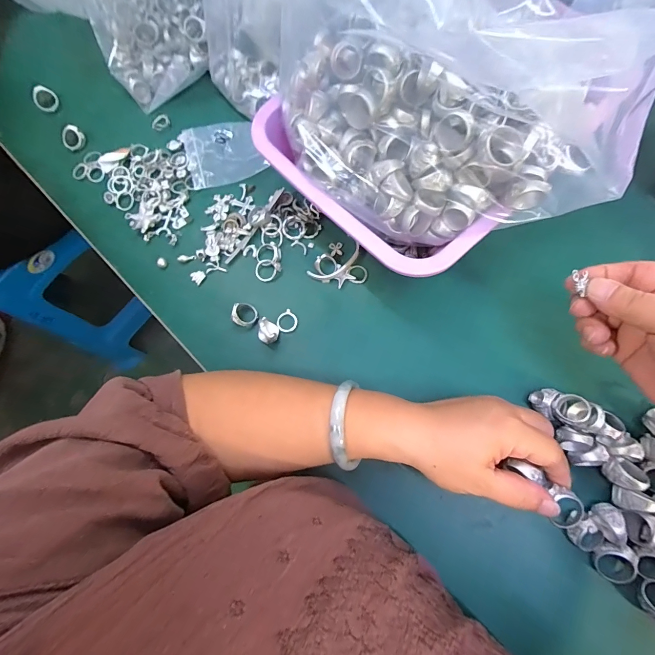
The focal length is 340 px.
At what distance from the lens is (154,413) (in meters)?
0.23

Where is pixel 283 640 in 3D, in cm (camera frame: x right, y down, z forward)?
(-1.9, 13.9, 15.2)

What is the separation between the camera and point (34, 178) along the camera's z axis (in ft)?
1.38

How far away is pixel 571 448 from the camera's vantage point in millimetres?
285

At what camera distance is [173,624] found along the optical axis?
14.0cm

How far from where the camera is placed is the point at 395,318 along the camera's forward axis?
329 mm

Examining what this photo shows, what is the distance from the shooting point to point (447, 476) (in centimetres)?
23.4

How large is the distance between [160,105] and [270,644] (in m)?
0.51

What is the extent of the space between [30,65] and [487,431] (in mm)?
690

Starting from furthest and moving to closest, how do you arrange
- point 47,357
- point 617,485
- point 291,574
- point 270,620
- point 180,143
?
point 47,357
point 180,143
point 617,485
point 291,574
point 270,620

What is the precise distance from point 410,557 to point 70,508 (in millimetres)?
197

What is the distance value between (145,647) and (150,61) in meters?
0.54

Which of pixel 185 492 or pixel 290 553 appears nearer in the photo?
pixel 290 553

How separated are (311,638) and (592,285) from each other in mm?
260

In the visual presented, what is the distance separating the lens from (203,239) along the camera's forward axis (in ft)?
1.20

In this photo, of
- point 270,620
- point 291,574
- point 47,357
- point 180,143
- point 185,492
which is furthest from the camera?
point 47,357

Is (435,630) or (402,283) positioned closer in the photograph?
(435,630)

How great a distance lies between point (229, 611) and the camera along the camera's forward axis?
0.494 ft

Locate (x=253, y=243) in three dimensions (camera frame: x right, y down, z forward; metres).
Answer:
(-0.078, -0.089, 0.361)

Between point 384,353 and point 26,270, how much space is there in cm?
75.7

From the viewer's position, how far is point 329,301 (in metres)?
0.34

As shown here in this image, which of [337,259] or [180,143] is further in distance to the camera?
[180,143]

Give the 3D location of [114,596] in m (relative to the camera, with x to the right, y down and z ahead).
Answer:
(-0.085, 0.107, 0.137)
